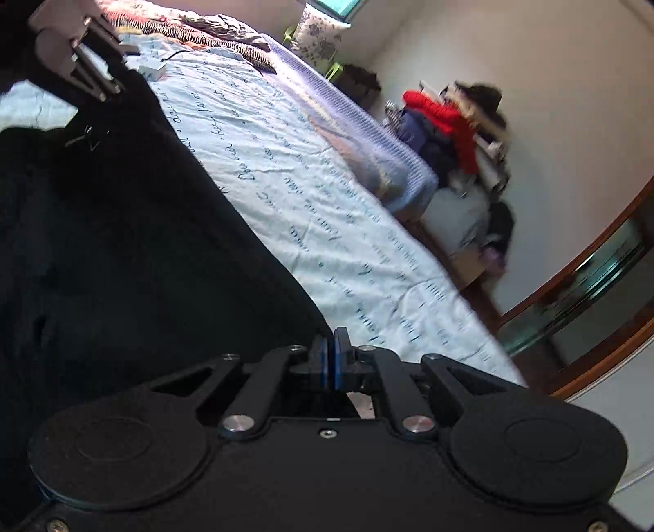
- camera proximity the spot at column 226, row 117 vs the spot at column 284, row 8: the spot at column 226, row 117
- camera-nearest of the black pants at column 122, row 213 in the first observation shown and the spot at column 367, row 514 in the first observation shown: the spot at column 367, row 514 in the first observation shown
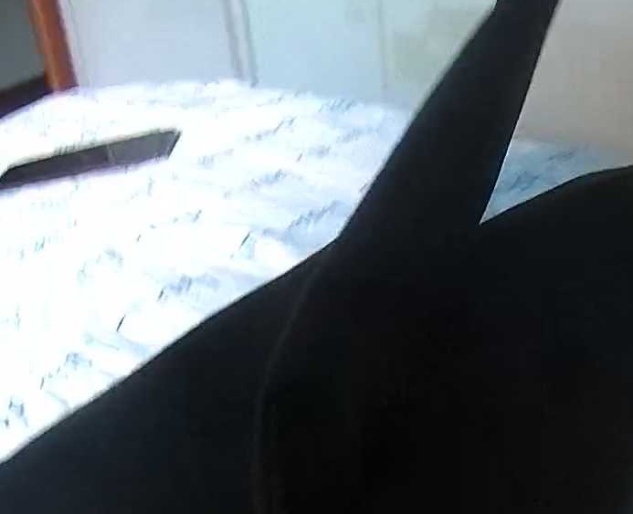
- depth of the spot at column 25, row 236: 405 millimetres
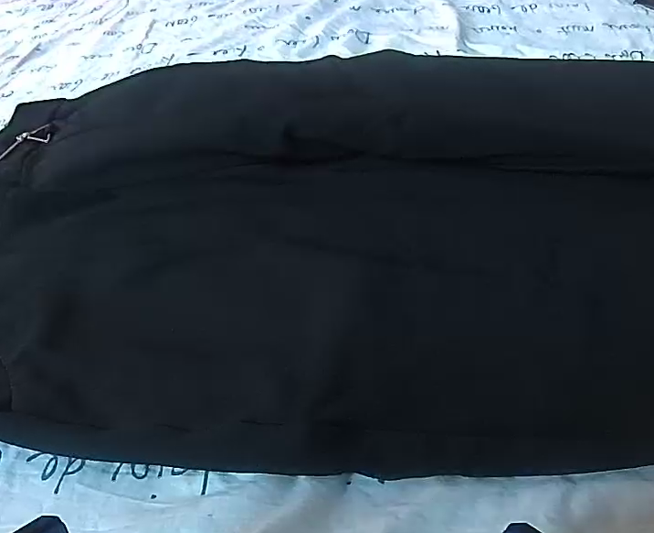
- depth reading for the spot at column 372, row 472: 201 millimetres
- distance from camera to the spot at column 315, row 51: 512 millimetres
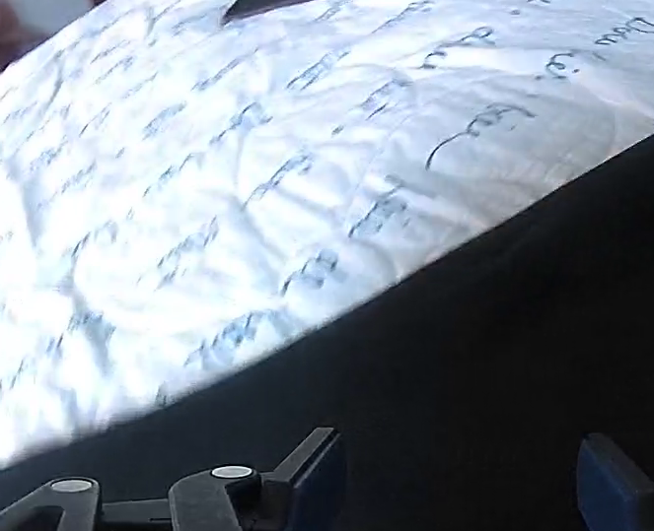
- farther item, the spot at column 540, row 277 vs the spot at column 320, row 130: the spot at column 320, row 130
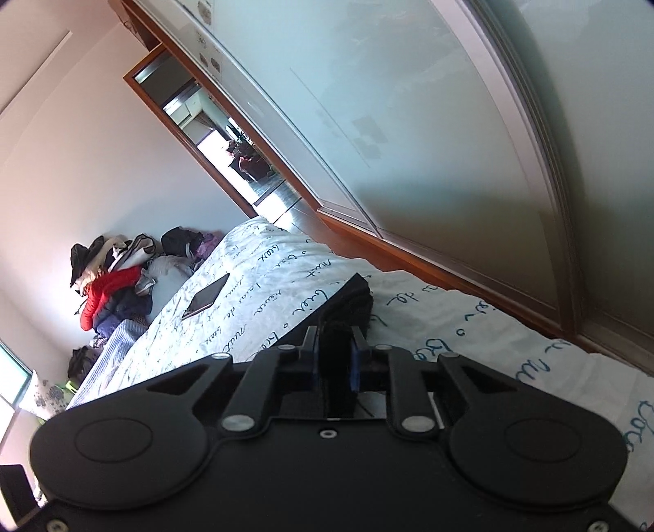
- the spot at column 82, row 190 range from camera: 2009 millimetres
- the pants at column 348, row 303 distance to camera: 234 millimetres
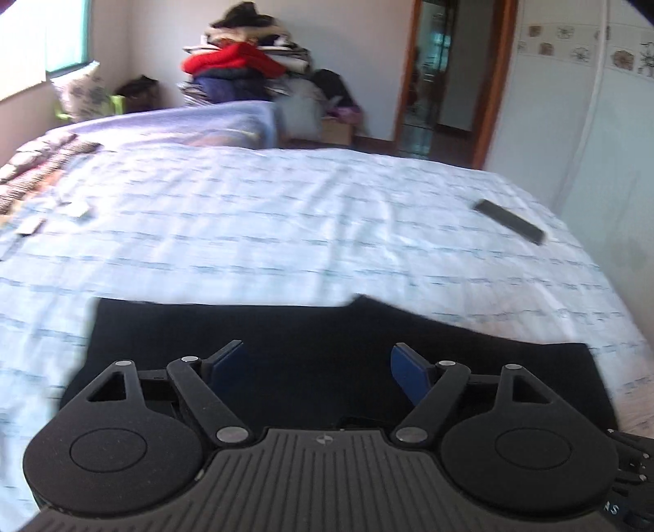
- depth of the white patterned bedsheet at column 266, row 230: 434 millimetres
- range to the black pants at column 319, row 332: 292 millimetres
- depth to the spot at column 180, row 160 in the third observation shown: 363 millimetres
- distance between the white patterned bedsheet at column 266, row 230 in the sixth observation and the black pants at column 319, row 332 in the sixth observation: 202 millimetres
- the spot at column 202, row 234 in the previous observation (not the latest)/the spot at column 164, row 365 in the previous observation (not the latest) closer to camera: the spot at column 164, row 365 in the previous observation (not the latest)
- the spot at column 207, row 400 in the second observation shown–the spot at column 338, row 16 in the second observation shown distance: 746 millimetres
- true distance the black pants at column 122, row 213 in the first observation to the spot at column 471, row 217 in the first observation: 1957 millimetres
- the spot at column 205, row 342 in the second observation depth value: 250 millimetres
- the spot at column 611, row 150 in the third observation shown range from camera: 328 millimetres
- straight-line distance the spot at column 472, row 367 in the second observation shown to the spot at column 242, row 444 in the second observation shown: 83 millimetres
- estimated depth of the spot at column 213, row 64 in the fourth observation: 457 millimetres
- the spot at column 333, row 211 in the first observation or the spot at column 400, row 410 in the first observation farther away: the spot at column 333, row 211 in the first observation
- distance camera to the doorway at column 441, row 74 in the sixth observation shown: 3197 millimetres
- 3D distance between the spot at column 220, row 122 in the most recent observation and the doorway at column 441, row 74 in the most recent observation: 3583 millimetres
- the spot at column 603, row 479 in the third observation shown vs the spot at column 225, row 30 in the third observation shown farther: the spot at column 225, row 30 in the third observation shown
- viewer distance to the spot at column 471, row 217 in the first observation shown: 1803 millimetres
